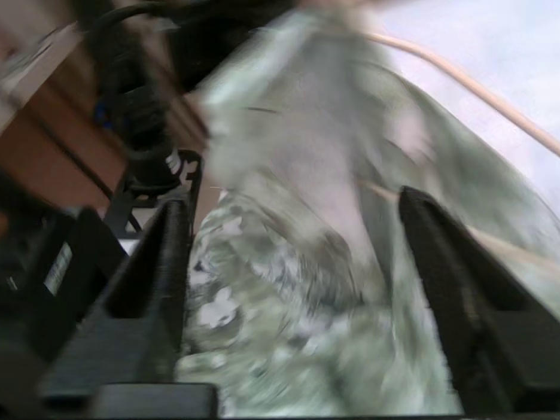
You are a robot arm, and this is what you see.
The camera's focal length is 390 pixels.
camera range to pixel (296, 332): 378 millimeters
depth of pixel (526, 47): 499 millimeters
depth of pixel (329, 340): 355 millimeters
